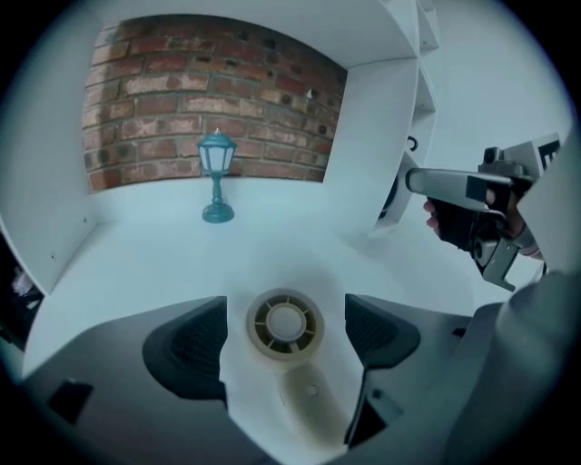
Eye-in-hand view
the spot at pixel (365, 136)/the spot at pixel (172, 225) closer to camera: the spot at pixel (172, 225)
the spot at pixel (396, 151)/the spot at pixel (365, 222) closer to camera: the spot at pixel (396, 151)
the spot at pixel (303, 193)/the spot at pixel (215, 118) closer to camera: the spot at pixel (215, 118)
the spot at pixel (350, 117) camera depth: 33.4 cm
